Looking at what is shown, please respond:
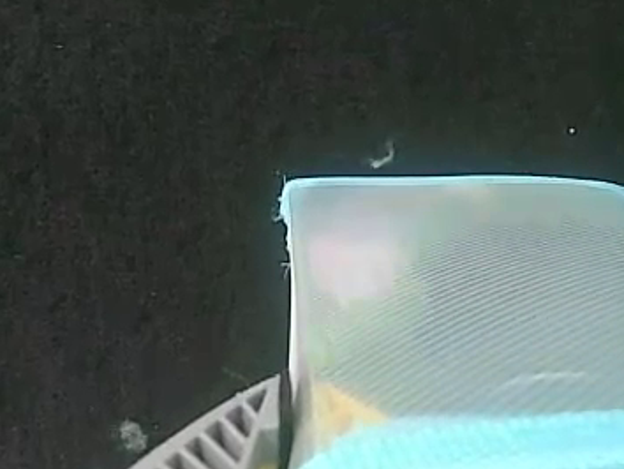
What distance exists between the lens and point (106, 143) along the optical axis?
0.905 feet

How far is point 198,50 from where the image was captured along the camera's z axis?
0.921 feet

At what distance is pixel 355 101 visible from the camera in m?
0.28

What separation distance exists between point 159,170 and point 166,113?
0.064 feet

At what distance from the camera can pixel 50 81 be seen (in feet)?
0.92

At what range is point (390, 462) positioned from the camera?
0.10 m

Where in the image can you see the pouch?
[533,332]

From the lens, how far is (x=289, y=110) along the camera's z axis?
276mm

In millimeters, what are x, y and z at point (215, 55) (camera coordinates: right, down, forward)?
(-32, -60, 280)

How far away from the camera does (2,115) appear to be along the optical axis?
279 millimetres

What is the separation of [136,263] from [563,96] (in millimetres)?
158

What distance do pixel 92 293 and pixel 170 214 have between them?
3.6 centimetres

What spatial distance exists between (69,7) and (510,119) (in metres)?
0.15

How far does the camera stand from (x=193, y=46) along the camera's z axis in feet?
0.92

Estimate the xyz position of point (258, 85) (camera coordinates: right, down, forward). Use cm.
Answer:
(-1.8, -5.0, 27.8)
